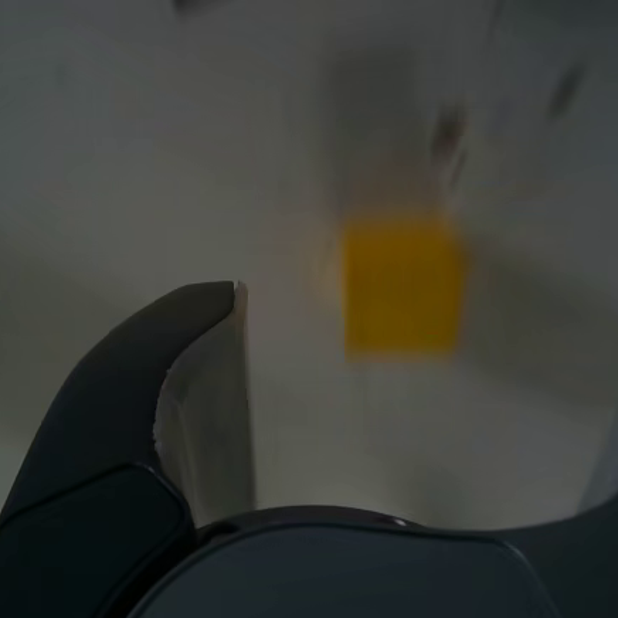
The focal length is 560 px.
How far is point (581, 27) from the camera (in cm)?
18.2
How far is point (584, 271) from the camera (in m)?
0.222
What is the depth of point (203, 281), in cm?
24.7
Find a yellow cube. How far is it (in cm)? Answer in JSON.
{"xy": [400, 284], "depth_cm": 19.6}
